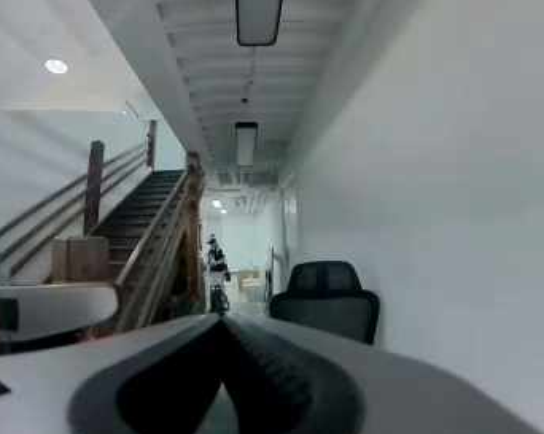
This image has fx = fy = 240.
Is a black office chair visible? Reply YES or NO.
YES
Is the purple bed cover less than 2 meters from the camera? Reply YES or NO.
purple bed cover not found
